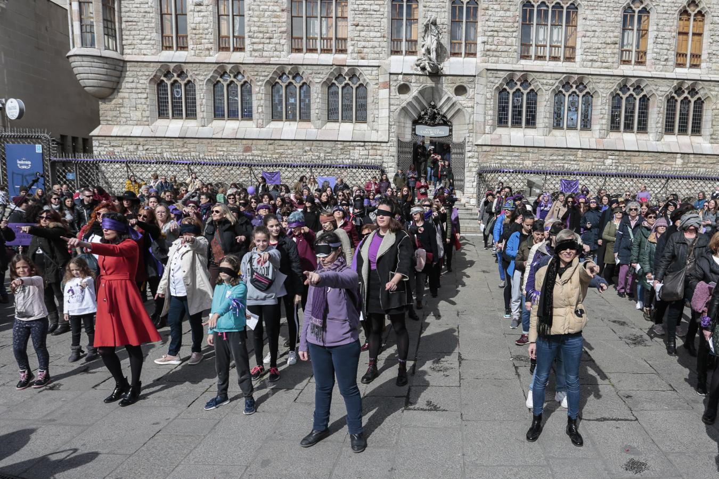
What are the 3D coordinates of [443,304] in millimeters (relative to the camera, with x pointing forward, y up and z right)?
(8672, -1160, 1501)

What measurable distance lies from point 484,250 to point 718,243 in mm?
8905

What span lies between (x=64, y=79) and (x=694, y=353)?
27705 millimetres

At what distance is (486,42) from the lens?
21.0 metres

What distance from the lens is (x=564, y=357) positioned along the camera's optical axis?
4.10 metres

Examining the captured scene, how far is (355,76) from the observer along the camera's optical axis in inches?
840

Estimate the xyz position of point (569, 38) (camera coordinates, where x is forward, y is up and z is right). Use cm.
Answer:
(2142, 883, 921)

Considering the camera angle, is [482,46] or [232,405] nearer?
[232,405]

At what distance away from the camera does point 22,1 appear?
68.4ft

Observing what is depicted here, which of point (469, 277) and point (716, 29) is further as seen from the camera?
point (716, 29)

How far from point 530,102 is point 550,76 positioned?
1.34m

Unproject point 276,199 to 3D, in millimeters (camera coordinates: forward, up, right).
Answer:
(11648, 948, -1991)

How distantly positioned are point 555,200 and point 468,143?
7214 mm

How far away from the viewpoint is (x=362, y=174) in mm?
20375

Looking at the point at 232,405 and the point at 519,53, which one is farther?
the point at 519,53

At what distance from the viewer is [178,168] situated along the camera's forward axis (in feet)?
65.8

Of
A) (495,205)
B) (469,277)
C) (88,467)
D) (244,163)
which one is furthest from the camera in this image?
(244,163)

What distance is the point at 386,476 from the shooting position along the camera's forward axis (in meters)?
3.64

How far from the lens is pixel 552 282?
13.1 feet

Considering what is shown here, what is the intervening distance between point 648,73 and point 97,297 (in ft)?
77.8

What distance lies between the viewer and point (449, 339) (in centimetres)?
680

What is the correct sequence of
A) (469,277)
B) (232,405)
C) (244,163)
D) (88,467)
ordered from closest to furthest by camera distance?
(88,467), (232,405), (469,277), (244,163)

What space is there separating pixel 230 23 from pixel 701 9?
20.3 m
